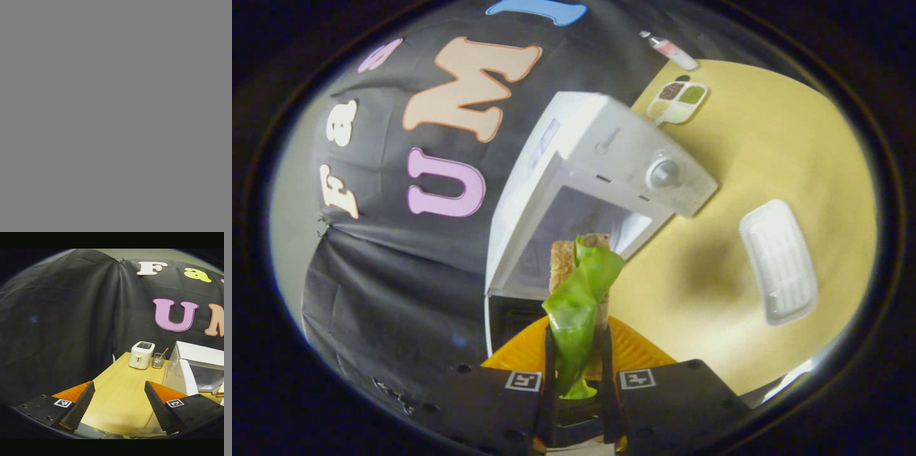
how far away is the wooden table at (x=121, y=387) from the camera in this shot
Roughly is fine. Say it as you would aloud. Forty-six centimetres
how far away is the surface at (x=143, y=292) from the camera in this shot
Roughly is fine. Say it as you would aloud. Sixty-six centimetres
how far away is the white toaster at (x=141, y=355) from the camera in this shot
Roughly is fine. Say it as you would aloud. Fifty-seven centimetres
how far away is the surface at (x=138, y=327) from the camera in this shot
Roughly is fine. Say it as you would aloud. Seventy-six centimetres
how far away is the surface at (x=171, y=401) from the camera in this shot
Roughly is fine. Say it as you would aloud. Seven centimetres
